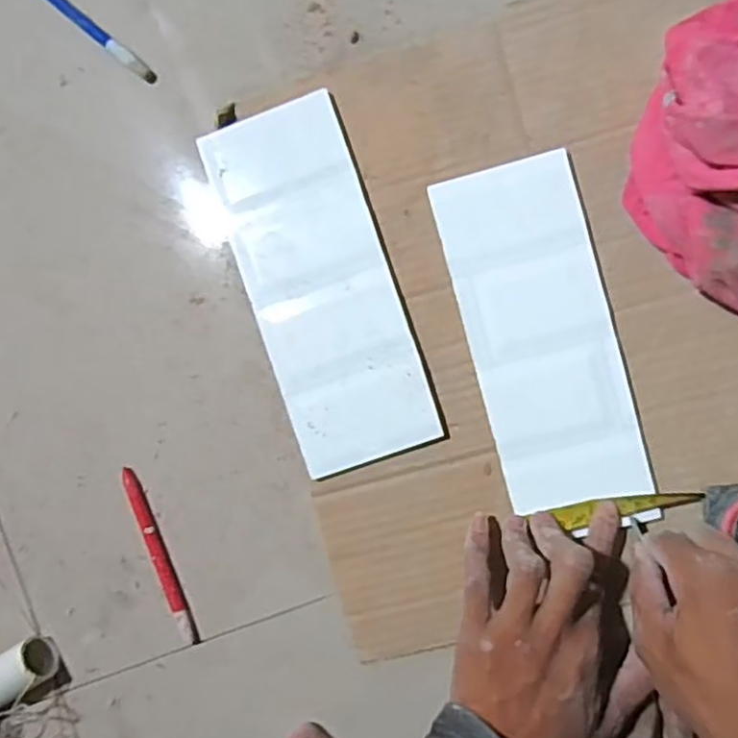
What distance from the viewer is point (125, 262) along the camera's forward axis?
524 millimetres

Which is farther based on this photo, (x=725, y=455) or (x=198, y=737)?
(x=198, y=737)

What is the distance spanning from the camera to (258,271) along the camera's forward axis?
0.49m

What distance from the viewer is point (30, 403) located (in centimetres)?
53.2

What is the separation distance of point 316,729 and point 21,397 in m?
0.32

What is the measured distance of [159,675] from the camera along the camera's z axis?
0.51m

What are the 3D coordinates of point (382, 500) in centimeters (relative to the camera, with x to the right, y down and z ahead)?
(1.1, 9.0, 47.8)

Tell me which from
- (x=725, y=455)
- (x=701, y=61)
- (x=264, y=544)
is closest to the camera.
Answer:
(x=701, y=61)

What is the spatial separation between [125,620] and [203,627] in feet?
0.19

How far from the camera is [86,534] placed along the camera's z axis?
521 mm

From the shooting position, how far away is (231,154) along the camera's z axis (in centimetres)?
49.3

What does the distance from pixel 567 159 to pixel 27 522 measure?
1.517 feet

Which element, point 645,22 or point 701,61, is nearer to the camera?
point 701,61

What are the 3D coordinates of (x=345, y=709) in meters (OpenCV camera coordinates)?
(-0.015, 0.238, 0.488)

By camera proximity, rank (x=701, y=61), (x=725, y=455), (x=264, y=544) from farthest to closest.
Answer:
(x=264, y=544)
(x=725, y=455)
(x=701, y=61)

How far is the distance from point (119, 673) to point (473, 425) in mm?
311

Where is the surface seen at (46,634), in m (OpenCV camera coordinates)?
(-0.233, 0.194, 0.527)

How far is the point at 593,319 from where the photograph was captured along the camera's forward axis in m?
0.45

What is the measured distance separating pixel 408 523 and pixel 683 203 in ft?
0.89

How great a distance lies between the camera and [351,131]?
0.48 meters

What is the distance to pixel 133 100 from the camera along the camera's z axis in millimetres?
516

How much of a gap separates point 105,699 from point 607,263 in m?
0.47

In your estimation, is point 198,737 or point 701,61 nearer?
point 701,61
